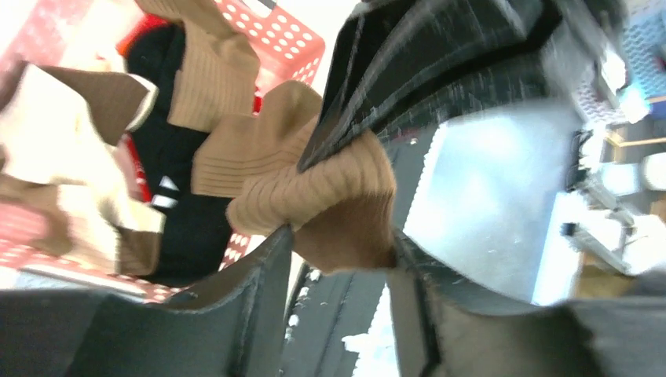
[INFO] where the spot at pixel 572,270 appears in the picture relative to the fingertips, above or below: below
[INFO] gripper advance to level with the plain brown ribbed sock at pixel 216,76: 215 millimetres
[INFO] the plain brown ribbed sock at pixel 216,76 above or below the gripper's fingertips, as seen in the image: above
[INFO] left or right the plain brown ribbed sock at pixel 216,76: left
